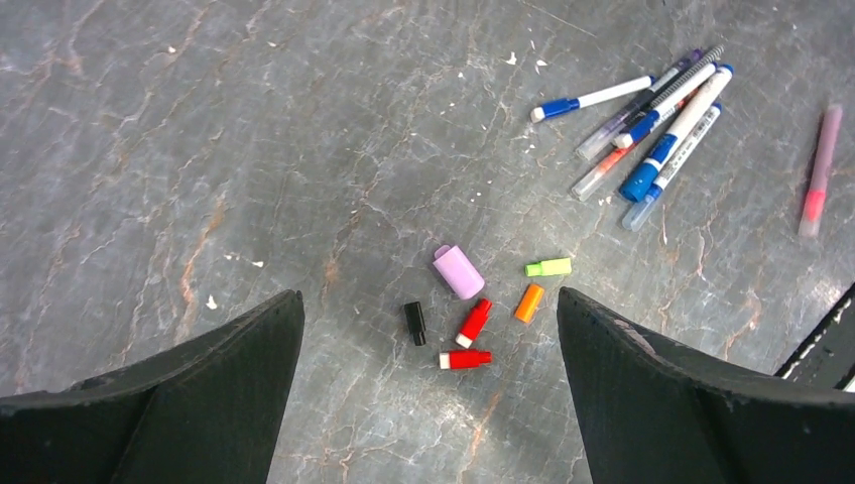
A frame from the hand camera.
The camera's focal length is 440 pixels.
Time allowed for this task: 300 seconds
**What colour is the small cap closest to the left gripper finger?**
It is black.

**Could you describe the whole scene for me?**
Two dark gripper fingers reach in from the bottom of the view over a grey, marble-like surface with pale and rusty veins. Between and just above them lie several small caps in different colours, while a bunch of pens and markers sits toward the upper right. A lone pinkish pen lies near the right edge.

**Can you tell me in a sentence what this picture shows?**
It shows a gripper's two dark fingers over a grey, veined surface scattered with pens, markers and small colourful caps.

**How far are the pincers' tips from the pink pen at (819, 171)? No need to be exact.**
408 mm

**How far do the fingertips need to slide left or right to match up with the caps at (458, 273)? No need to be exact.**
21 mm to the right

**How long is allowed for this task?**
The time allowed is 300 seconds.

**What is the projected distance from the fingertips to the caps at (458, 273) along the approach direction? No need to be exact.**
115 mm

